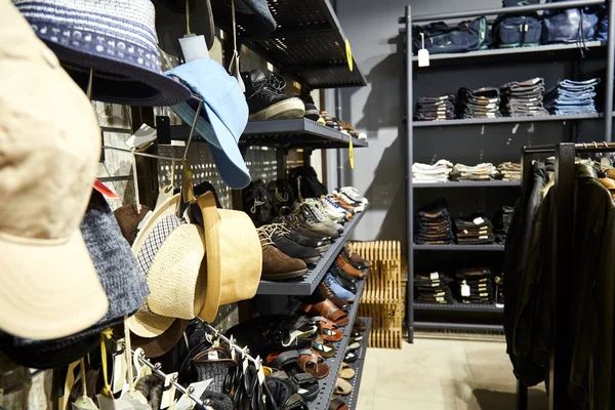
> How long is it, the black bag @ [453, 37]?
~0.49 metres
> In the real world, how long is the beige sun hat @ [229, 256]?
~0.26 metres
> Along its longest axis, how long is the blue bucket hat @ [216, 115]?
~0.28 metres
